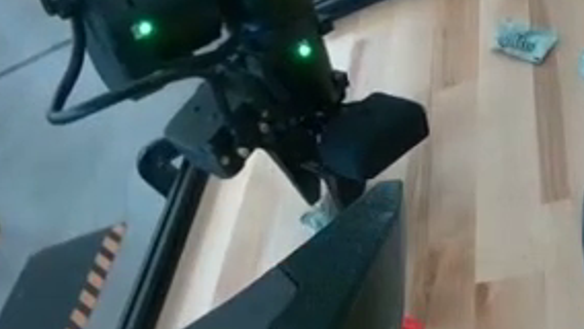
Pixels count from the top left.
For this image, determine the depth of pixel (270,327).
roughly 6.5cm
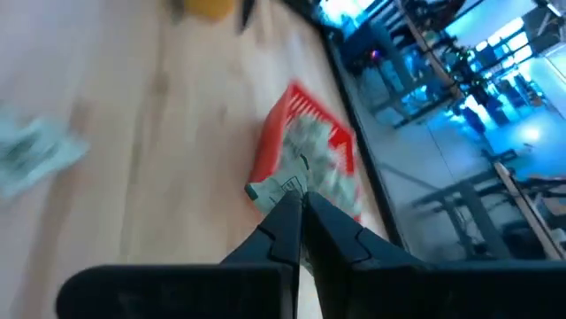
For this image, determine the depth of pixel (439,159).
roughly 334.2cm
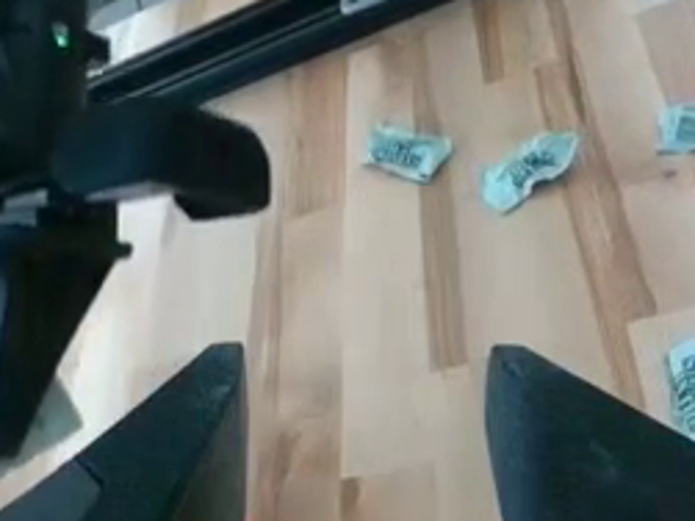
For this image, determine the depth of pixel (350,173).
roughly 51.9cm
